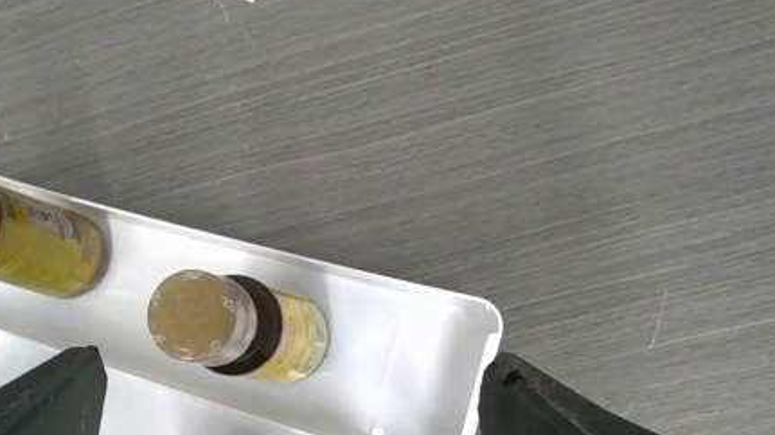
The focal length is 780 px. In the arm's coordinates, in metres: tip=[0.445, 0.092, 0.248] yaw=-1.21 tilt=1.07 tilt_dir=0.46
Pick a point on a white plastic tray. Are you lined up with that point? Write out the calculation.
White plastic tray: pixel (369, 426)
Where the gripper would land if lowered straight down: (383, 401)
Error right in the picture ≈ -0.007 m
Error up in the picture ≈ -0.011 m
Picture right, in the arm's axes = (cos(yaw), sin(yaw)) = (cos(-1.21), sin(-1.21)) = (0.353, -0.936)
Picture up, in the arm's axes = (-sin(yaw), cos(yaw)) = (0.936, 0.353)
Move = error right · picture right + error up · picture up = -0.007 · (0.353, -0.936) + (-0.011) · (0.936, 0.353) = (-0.013, 0.003) m
Target = tip + move = (0.445, 0.092) + (-0.013, 0.003) = (0.432, 0.095) m
Length of the move = √((-0.013)² + 0.003²) = 0.013 m
Lined up (within 0.02 m)? 0.013 < 0.02, so yes
